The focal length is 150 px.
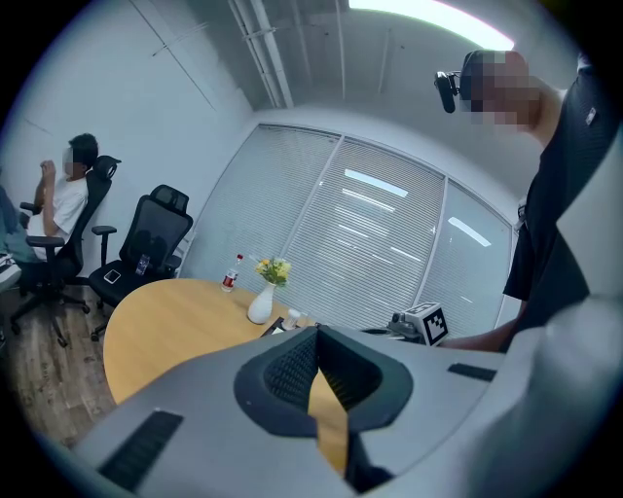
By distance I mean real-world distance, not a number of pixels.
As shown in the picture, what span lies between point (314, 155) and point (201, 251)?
1.497 metres

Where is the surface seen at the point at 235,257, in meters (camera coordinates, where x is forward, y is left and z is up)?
(1.231, 0.704, -0.065)

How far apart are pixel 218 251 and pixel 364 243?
51.66 inches

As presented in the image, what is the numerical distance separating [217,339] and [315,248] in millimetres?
872

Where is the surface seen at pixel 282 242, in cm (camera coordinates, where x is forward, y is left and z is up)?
(118.1, 25.0, 6.0)

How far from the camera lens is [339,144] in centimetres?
124.5

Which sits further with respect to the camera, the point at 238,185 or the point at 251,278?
the point at 238,185

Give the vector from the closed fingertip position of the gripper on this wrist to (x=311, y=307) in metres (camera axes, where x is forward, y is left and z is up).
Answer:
(0.959, 0.019, -0.386)

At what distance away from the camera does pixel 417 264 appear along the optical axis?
3.292 ft

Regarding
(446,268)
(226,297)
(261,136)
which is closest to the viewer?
(226,297)

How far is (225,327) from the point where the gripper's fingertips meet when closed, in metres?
0.553

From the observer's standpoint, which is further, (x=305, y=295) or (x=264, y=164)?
(x=264, y=164)

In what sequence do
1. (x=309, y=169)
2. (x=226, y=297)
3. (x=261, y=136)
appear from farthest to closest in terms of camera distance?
(x=261, y=136) → (x=309, y=169) → (x=226, y=297)

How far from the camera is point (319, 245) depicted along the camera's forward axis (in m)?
1.132

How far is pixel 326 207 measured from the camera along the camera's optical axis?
1170 millimetres

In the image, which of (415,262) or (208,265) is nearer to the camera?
(415,262)

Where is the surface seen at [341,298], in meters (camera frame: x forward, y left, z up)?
(1.050, -0.206, -0.358)

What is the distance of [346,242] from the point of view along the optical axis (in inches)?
43.57

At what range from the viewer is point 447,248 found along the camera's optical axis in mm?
976

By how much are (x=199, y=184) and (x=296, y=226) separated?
1.209 m

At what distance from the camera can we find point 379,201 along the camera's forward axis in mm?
1118

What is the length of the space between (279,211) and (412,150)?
1462mm

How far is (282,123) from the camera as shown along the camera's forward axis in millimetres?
1379

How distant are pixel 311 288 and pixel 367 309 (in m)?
0.453

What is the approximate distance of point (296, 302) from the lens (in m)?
1.090

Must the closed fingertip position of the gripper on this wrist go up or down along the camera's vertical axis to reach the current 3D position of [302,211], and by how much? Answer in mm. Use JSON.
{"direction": "up", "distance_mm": 371}

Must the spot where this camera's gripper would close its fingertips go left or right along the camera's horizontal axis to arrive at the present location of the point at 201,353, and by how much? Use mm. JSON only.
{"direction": "left", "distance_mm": 317}
